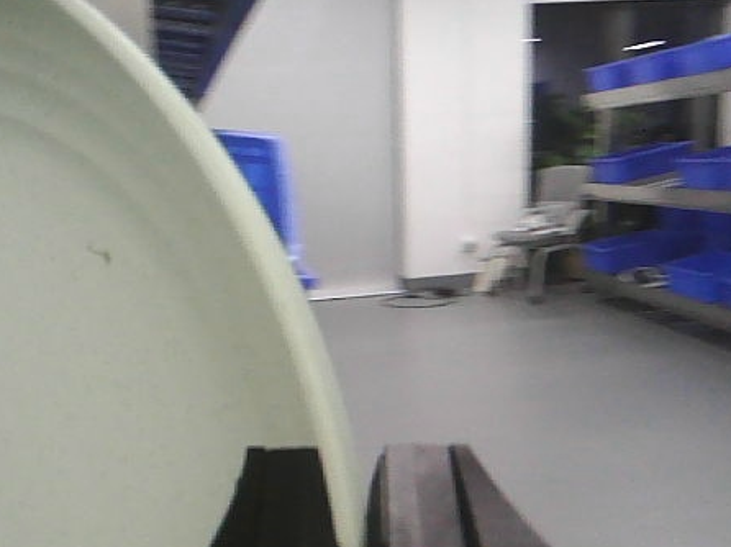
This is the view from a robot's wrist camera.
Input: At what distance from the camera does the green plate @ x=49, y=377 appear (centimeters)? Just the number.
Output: 15.2
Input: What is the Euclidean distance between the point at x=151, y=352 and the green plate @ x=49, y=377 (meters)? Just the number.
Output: 0.024
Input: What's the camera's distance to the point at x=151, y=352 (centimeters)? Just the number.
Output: 14.2
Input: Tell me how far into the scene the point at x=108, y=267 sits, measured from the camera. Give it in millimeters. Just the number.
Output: 144
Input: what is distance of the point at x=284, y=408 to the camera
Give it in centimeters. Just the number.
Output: 12.4
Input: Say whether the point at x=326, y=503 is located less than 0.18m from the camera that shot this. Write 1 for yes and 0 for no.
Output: 1
